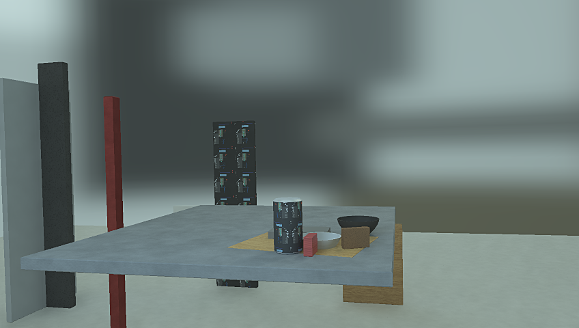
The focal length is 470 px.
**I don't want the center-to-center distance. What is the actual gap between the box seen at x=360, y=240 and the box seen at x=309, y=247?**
6.5 centimetres.

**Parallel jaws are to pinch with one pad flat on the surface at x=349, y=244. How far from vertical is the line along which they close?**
90°.

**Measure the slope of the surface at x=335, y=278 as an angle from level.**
90°.

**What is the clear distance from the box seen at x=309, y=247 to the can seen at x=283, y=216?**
1.2 centimetres.

